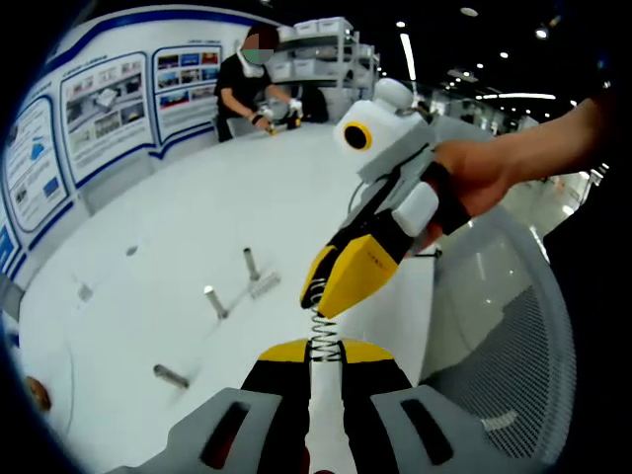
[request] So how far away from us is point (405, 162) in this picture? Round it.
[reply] 15 centimetres
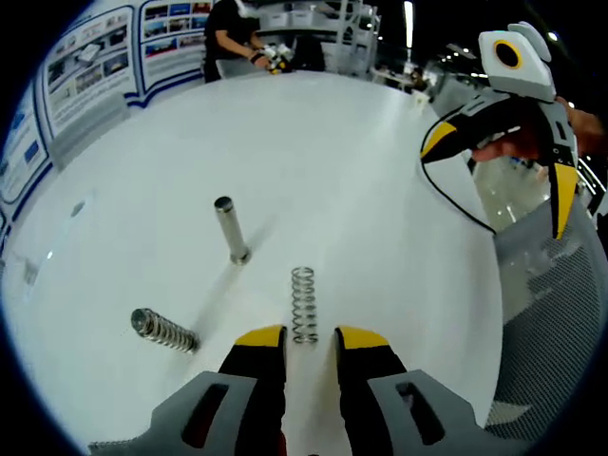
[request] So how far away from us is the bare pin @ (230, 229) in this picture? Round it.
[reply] 12 centimetres
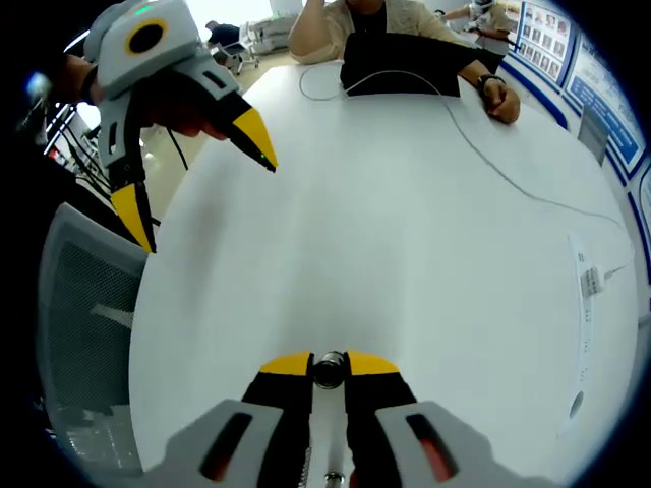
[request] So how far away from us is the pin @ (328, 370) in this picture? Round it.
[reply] 10 centimetres
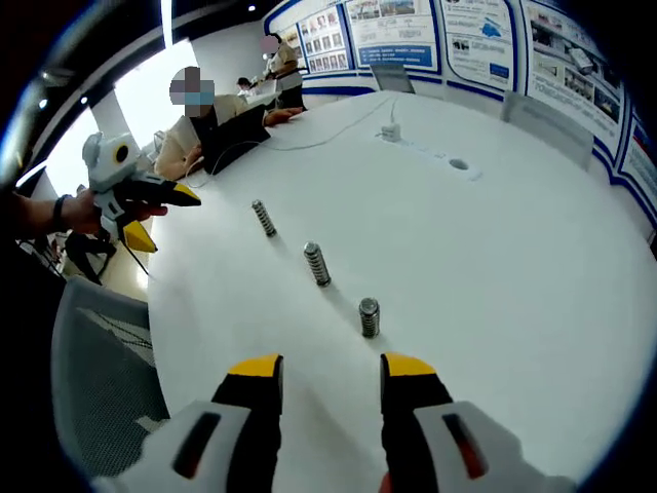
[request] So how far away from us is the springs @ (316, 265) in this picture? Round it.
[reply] 20 centimetres
